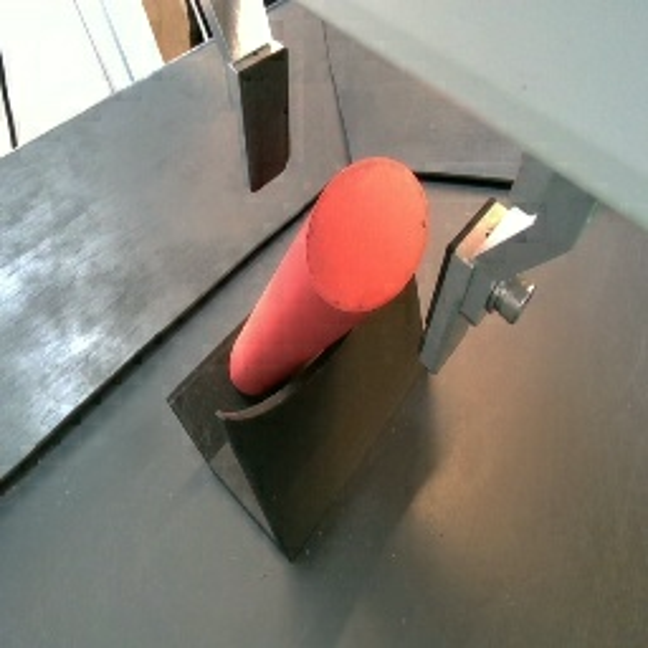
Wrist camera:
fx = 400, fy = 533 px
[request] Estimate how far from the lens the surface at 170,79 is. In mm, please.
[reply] 442 millimetres
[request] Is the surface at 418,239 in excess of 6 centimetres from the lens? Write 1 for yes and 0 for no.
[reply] 1
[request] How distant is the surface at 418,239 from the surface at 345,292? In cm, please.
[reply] 3.3 centimetres
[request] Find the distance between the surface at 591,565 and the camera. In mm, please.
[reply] 150 millimetres
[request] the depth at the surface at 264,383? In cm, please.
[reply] 22.0 centimetres
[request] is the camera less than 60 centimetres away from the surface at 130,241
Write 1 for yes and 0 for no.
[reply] 1
